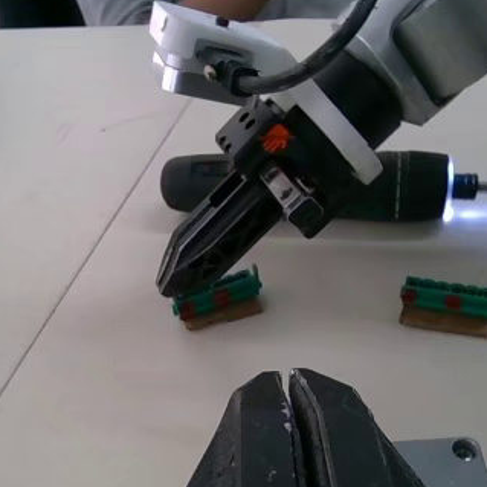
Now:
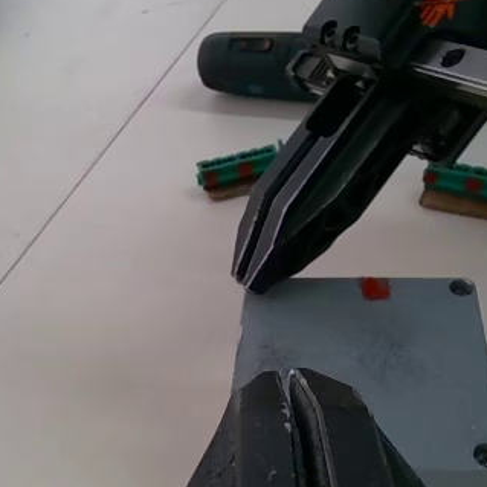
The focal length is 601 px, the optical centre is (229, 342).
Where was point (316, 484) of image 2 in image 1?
on the gripper
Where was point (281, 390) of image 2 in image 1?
on the gripper
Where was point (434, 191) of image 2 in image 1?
[414, 310]
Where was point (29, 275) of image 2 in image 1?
[1, 430]
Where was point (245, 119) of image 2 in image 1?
hidden
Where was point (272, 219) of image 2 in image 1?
moved
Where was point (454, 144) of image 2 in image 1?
moved
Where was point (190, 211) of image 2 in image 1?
[166, 346]
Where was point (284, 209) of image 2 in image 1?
moved
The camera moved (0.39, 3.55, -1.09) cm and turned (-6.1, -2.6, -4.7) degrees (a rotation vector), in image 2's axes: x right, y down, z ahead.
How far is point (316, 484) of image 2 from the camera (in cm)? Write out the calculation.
Same point in image 1: it moves with the camera, so can't triangulate
Depth ≈ 6.7 cm
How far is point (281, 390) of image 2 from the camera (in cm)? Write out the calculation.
Same point in image 1: it moves with the camera, so can't triangulate
Depth ≈ 8.4 cm
